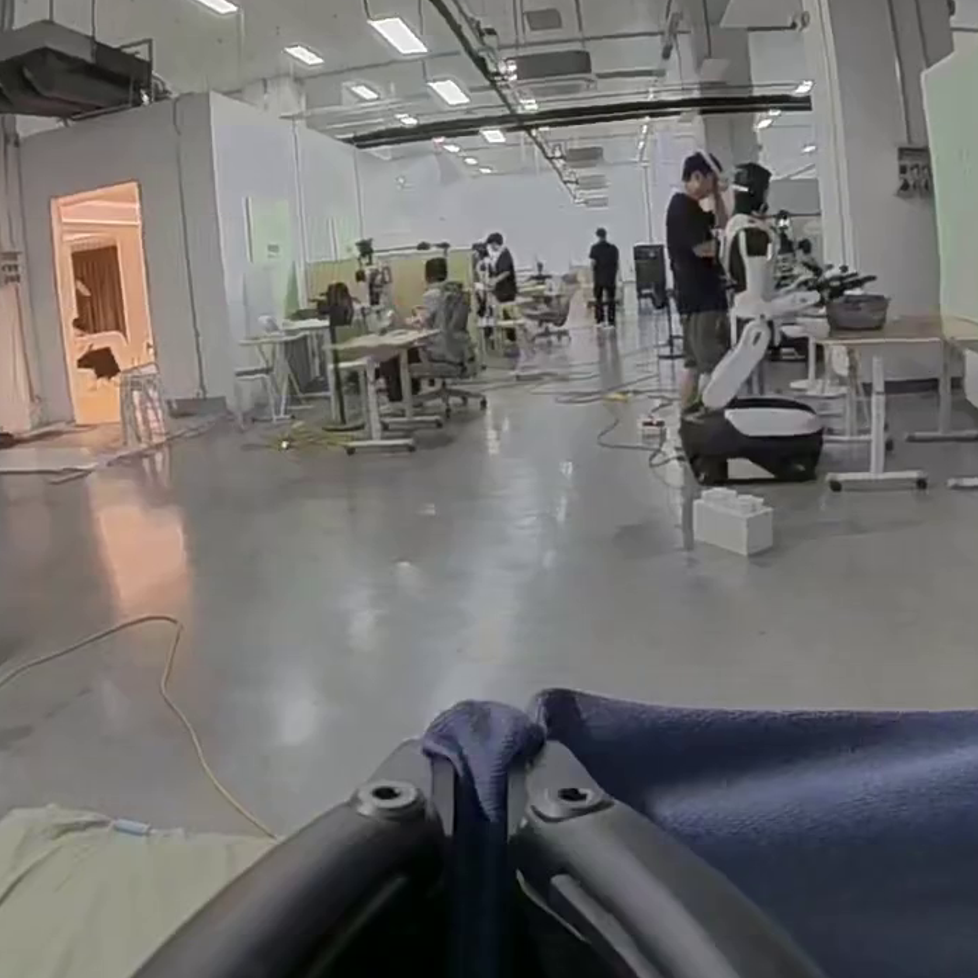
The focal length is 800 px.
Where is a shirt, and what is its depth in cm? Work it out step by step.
Pixel: (690, 271)
Endpoints: (682, 191), (702, 310)
Apparent size = sqrt((702 - 682)**2 + (310 - 191)**2) = 121 px
Actual size ~ 64.3 cm
Depth = focal length * actual size / apparent size = 800 * 64.3 / 121 = 425.1 cm
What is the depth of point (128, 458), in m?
5.717
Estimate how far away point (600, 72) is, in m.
7.137
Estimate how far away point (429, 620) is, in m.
2.742
